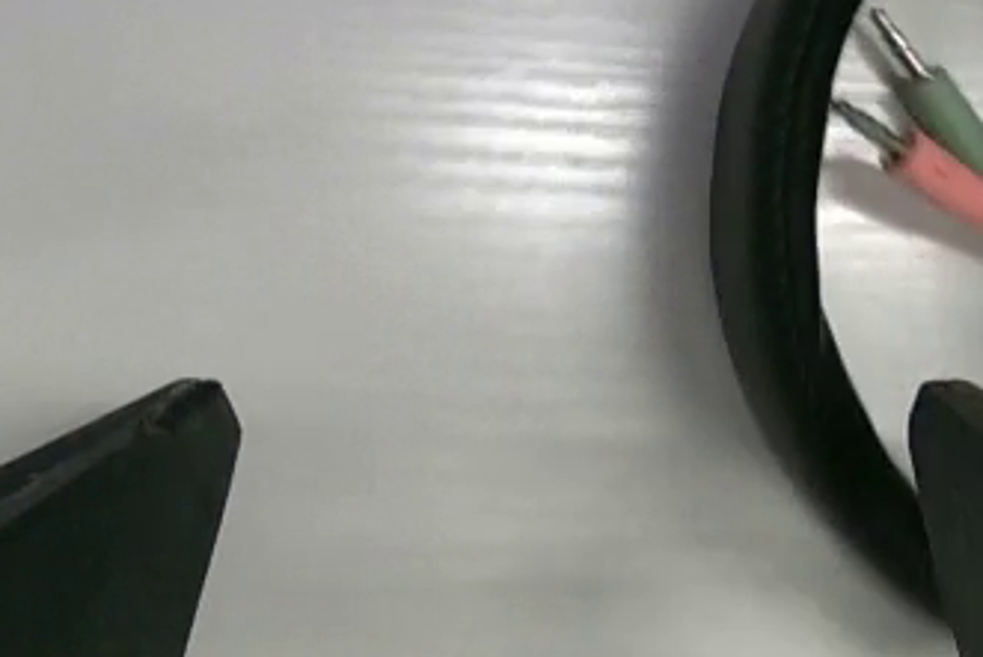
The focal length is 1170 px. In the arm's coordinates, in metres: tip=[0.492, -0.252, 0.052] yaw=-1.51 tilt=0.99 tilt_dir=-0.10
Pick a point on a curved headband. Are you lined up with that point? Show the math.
Curved headband: at (767, 170)
Spot straight below the gripper: (519, 396)
Gap right in the image ≈ 0.032 m
Gap up in the image ≈ 0.032 m
Image right, in the arm's axes = (cos(yaw), sin(yaw)) = (cos(-1.51), sin(-1.51)) = (0.061, -0.998)
Image up, in the arm's axes = (-sin(yaw), cos(yaw)) = (0.998, 0.061)
Move = gap right · image right + gap up · image up = 0.032 · (0.061, -0.998) + 0.032 · (0.998, 0.061) = (0.034, -0.030) m
New position = tip + move = (0.492, -0.252) + (0.034, -0.030) = (0.526, -0.282) m
Distance to move = √(0.034² + (-0.030)²) = 0.045 m
Lined up (within 0.02 m)? 0.045 ≥ 0.02, so no
